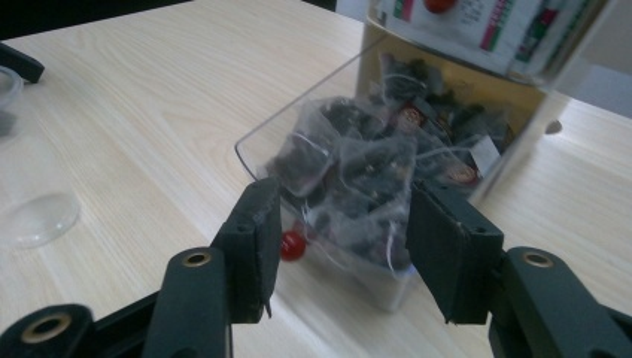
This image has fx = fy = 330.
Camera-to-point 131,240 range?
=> 21.2 cm
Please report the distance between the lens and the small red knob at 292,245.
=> 17.3 cm
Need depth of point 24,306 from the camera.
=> 18.0 cm
